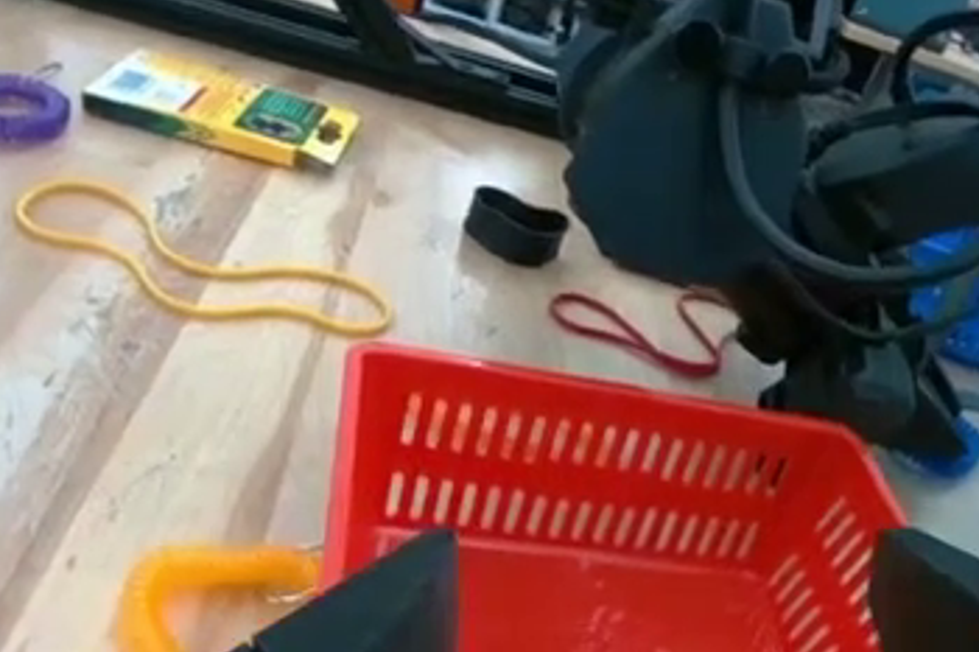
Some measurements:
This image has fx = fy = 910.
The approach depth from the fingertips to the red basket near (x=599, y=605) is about 13.3 cm.
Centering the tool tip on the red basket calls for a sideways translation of 0.4 cm left.
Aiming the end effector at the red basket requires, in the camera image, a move down.
